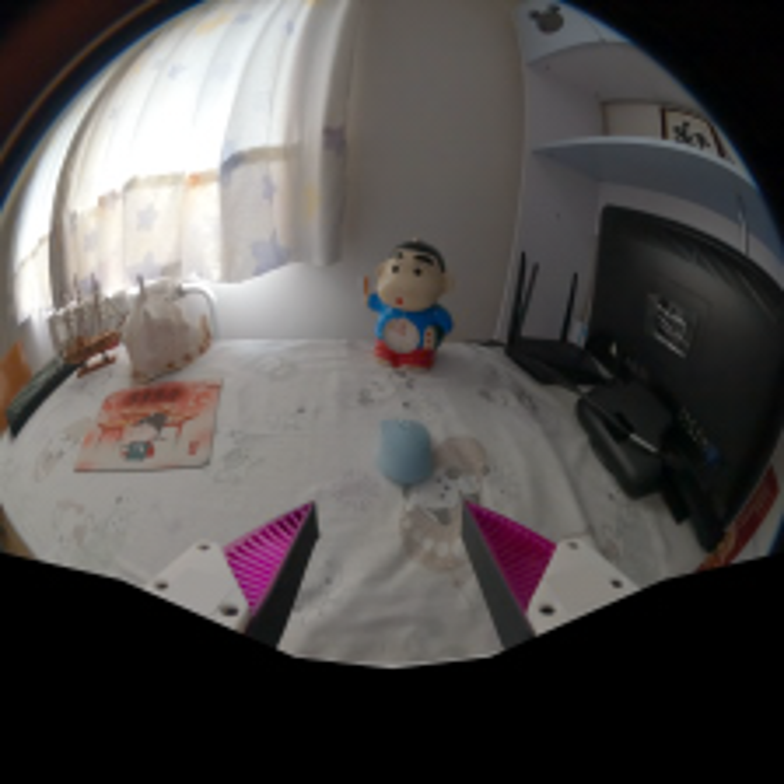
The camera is 0.267 meters above the table.
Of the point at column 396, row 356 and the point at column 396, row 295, the point at column 396, row 295 is higher.
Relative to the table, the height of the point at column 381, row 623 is 0.000 meters.
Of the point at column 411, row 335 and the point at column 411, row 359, the point at column 411, row 359 is lower.
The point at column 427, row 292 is 0.146 meters above the table.
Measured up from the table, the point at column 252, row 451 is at 0.000 meters.
